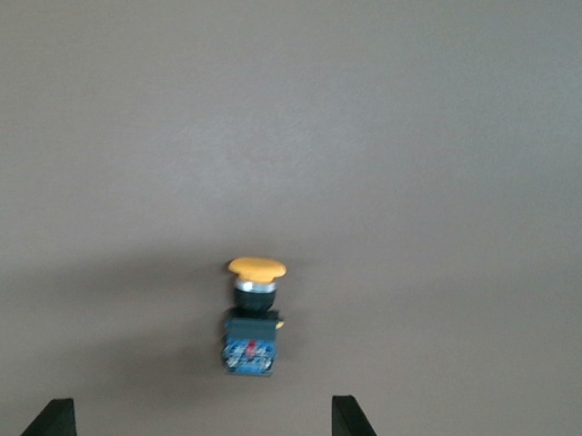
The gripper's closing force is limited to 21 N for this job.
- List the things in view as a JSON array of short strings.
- ["push button switch", "grey surface", "two dark gripper fingers"]
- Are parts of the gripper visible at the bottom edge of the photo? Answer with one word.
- Yes
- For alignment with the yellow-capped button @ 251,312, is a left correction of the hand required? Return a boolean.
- false
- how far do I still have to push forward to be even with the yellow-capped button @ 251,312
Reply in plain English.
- About 0.138 m along the axis.
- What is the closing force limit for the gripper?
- 21 N
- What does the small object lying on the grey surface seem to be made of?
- It seems to be made mostly of plastic, with a shiny metal-looking ring.
